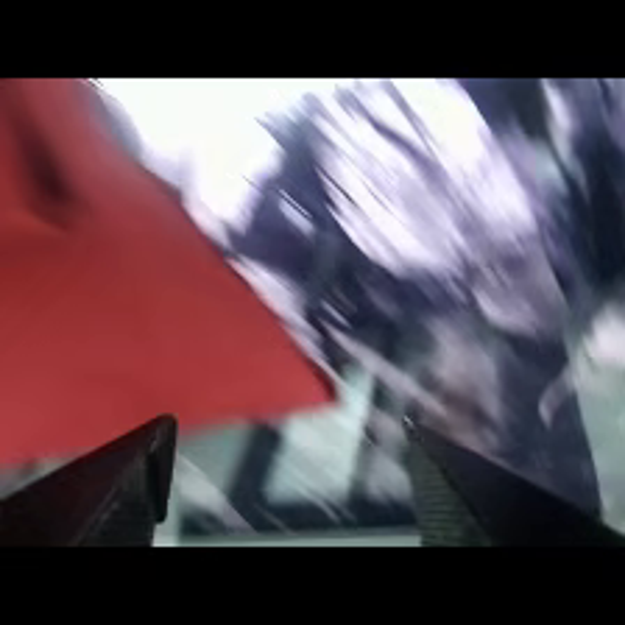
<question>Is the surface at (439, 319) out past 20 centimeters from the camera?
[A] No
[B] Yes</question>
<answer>B</answer>
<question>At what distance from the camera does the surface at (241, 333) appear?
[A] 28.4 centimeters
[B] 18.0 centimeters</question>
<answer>A</answer>
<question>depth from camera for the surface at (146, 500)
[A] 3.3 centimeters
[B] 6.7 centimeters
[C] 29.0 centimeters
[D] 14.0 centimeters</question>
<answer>D</answer>
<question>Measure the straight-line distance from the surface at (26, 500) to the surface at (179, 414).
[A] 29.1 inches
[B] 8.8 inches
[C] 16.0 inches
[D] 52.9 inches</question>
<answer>B</answer>
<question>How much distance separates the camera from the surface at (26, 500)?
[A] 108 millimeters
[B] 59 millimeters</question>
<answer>A</answer>
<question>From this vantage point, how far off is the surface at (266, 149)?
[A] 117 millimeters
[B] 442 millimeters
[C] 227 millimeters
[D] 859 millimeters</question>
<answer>C</answer>
